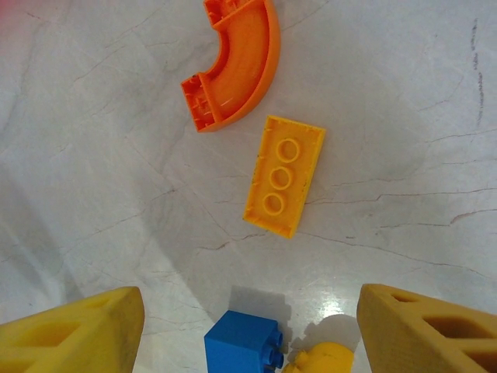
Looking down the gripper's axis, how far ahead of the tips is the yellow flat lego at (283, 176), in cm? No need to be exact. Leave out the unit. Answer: 9
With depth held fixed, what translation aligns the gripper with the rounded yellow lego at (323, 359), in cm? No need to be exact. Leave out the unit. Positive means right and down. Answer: [4, 9]
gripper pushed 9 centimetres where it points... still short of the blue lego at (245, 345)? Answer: No
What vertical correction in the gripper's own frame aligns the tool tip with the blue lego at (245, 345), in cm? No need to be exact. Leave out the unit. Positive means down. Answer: 9
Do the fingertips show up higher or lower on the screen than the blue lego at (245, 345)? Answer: Higher
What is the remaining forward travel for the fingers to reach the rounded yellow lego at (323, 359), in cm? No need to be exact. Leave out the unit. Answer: 5
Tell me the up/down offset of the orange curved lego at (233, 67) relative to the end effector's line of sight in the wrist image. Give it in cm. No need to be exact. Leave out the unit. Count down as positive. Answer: -6
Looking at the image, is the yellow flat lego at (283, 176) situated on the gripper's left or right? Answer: right
